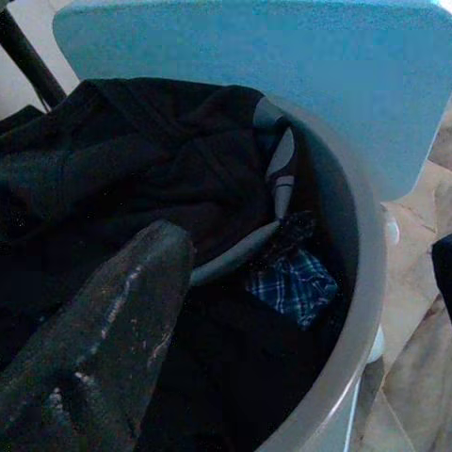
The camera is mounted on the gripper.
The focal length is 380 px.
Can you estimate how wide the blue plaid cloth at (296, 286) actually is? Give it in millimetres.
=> 49 millimeters
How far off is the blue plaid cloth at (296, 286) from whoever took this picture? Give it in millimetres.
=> 262 millimeters
